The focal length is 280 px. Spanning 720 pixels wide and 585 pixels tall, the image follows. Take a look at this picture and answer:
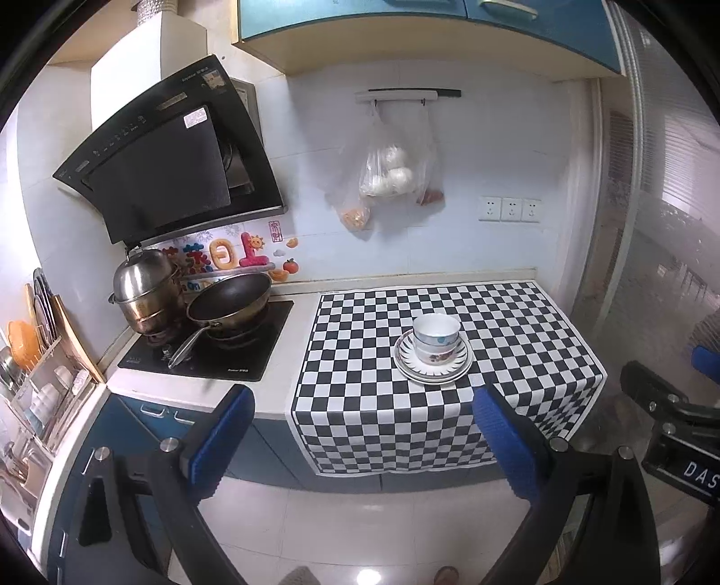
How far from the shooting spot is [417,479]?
84.1 cm

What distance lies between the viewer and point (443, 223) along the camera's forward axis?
0.86m

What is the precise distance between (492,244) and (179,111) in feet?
3.42

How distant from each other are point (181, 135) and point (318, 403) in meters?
0.76

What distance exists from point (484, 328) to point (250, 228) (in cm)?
83.7

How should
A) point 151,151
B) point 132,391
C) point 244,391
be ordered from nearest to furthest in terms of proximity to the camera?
point 244,391 → point 151,151 → point 132,391

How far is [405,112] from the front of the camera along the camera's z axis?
2.134 ft

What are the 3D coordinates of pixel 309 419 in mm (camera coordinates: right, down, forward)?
(-115, 257, 581)

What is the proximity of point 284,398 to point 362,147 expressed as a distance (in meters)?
0.69

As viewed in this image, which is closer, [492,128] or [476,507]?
[492,128]

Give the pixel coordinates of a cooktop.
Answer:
(207, 346)

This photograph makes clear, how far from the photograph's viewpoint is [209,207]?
0.65 m

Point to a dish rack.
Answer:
[40, 383]

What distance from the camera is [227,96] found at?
434 mm

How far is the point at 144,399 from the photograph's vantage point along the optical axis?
63.6cm

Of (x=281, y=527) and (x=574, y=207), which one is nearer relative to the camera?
(x=574, y=207)

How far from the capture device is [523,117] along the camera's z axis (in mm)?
613

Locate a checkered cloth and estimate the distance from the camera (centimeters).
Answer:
(450,378), 57.5 centimeters

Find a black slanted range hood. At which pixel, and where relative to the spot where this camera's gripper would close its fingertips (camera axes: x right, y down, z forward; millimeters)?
(166, 152), offset (-530, -450, 400)

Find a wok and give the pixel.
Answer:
[229,301]

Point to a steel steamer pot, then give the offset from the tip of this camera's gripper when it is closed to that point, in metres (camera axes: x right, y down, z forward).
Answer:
[144,288], offset (-0.721, -0.091, 0.585)

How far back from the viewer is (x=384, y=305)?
89.5 centimetres

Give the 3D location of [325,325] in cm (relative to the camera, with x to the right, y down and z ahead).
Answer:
(-10.8, 6.3, 84.1)
